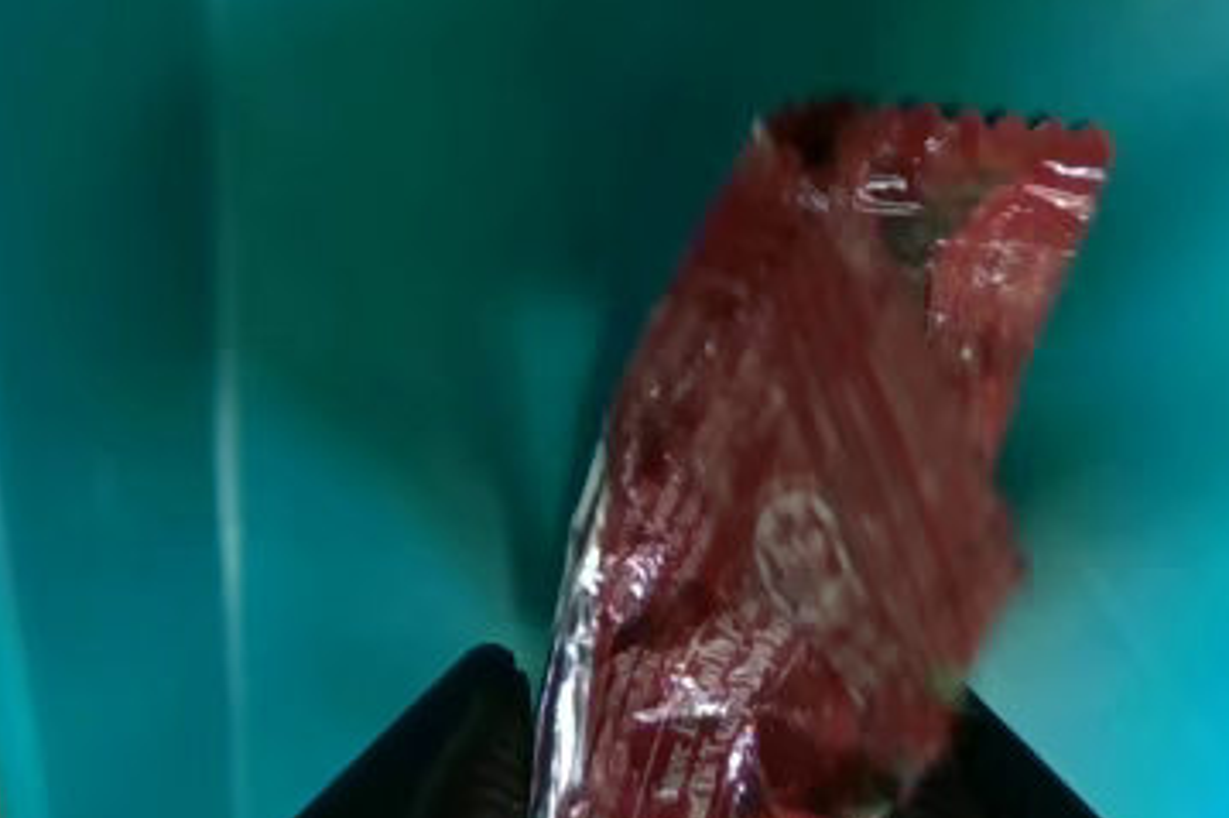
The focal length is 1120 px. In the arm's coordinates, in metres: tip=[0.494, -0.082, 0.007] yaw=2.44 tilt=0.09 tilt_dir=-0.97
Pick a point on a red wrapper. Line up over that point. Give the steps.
Red wrapper: pixel (792, 552)
Spot straight below the gripper: (697, 705)
Error right in the image ≈ 0.007 m
Error up in the image ≈ 0.021 m
Image right, in the arm's axes = (cos(yaw), sin(yaw)) = (cos(2.44), sin(2.44)) = (-0.764, 0.645)
Image up, in the arm's axes = (-sin(yaw), cos(yaw)) = (-0.645, -0.764)
Move = error right × image right + error up × image up = 0.007 × (-0.764, 0.645) + 0.021 × (-0.645, -0.764) = (-0.019, -0.012) m
New position = tip + move = (0.494, -0.082) + (-0.019, -0.012) = (0.475, -0.094) m
Distance to move = √((-0.019)² + (-0.012)²) = 0.022 m
Lined up before the move (within 0.02 m)? 0.022 ≥ 0.02, so no
